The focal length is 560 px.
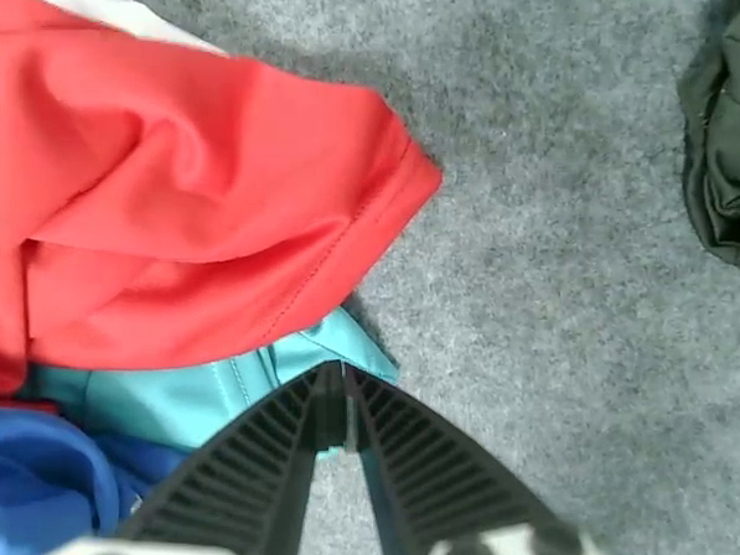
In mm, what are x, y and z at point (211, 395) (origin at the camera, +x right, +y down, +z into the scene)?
(-55, 41, 196)

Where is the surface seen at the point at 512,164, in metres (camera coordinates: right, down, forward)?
(0.053, -0.042, 0.207)

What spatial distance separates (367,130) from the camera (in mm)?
179

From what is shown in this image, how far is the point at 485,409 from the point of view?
22.6 centimetres

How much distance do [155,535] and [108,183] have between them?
0.109m

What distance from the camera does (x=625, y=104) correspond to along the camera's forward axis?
0.659 feet

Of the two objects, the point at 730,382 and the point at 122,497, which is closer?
the point at 122,497

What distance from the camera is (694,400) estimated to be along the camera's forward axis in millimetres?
221

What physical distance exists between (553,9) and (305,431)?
0.170 meters

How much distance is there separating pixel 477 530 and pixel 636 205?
0.166 meters

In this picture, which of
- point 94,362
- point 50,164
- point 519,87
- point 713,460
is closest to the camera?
point 50,164

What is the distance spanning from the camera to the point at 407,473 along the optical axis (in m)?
0.092

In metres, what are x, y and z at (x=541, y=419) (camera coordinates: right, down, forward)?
(0.069, 0.057, 0.226)

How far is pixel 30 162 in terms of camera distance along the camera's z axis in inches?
5.73

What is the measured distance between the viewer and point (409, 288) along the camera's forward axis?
218mm

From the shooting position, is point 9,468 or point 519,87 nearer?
point 9,468

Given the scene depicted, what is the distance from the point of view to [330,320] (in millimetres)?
206

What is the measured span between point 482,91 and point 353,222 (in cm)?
6.9

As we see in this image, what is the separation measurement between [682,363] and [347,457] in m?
0.139

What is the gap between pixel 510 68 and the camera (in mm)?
201

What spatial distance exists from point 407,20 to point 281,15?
45 millimetres

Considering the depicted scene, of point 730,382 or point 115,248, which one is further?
point 730,382

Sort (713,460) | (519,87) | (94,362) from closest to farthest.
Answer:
(94,362)
(519,87)
(713,460)
